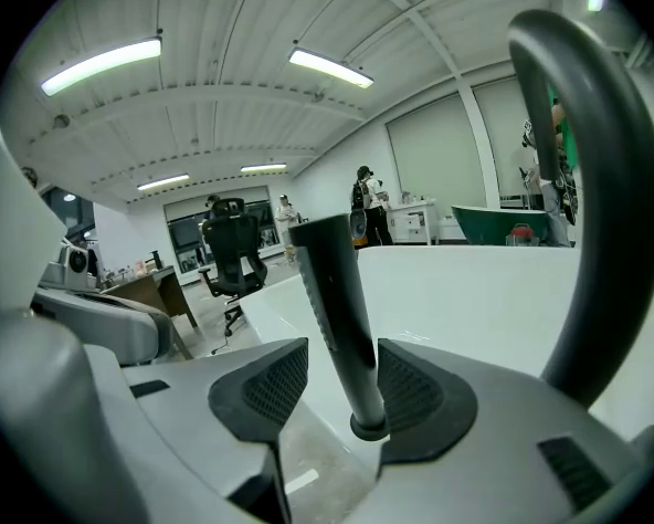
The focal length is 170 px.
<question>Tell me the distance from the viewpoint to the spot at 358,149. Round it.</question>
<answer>11 ft.</answer>
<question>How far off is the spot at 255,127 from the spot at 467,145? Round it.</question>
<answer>13 ft.</answer>
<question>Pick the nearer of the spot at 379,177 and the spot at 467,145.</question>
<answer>The spot at 467,145.</answer>
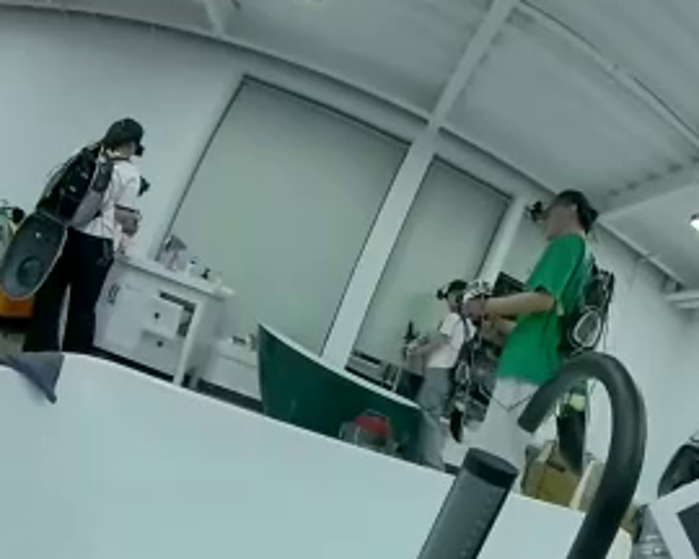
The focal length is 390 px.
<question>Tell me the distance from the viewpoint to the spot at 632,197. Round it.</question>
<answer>9 ft.</answer>
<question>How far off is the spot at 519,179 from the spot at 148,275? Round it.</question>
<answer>10 ft.</answer>
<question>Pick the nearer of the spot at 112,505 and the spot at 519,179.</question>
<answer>The spot at 112,505.</answer>
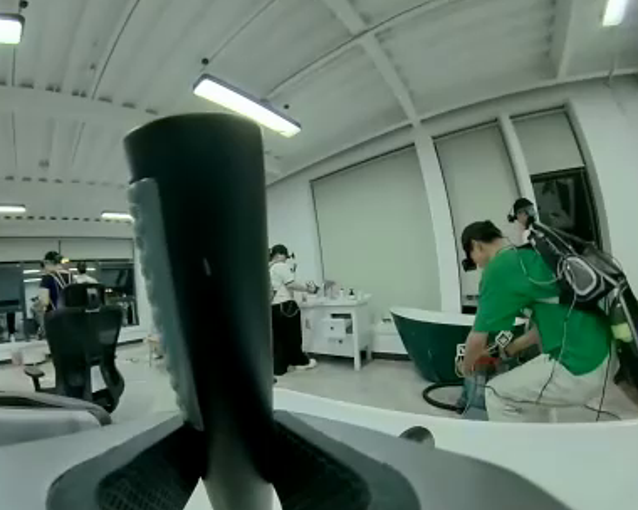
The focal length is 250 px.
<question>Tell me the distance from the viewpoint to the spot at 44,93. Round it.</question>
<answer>4 ft.</answer>
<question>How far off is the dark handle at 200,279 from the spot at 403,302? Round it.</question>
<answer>11 ft.</answer>
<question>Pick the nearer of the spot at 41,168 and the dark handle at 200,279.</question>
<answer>The dark handle at 200,279.</answer>
